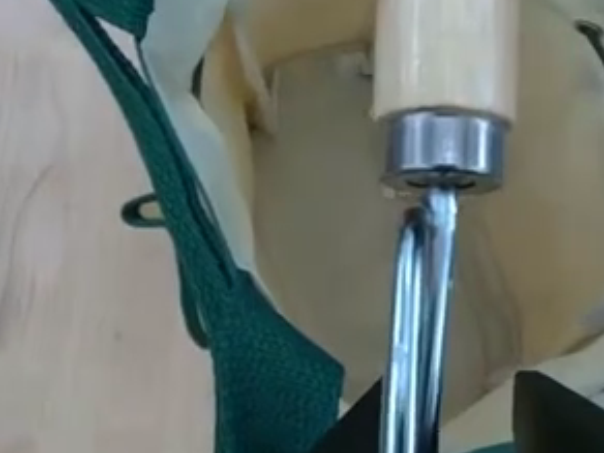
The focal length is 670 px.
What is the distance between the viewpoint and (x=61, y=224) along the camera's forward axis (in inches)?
11.64

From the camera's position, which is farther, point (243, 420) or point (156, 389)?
point (156, 389)

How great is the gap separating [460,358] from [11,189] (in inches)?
7.95

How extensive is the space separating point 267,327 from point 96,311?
0.584ft

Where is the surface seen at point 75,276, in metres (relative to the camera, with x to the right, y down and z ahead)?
(-0.092, 0.021, 0.289)

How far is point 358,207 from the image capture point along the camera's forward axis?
0.300 metres

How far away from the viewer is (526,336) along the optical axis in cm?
27.6

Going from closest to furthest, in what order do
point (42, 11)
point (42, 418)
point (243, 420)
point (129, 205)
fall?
point (243, 420)
point (42, 418)
point (129, 205)
point (42, 11)

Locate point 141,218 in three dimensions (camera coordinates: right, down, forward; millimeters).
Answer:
(-67, -3, 297)

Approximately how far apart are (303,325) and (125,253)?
8.0cm

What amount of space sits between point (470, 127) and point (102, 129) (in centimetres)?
25.1

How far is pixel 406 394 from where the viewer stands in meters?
0.077

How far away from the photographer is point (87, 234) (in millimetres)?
295

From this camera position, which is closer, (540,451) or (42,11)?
(540,451)

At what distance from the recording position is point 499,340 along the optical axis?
0.281 m

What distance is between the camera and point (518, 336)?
0.280m

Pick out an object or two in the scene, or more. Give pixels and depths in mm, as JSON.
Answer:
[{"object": "wooden handle", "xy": [439, 5], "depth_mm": 88}]

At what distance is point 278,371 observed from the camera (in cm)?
12.1
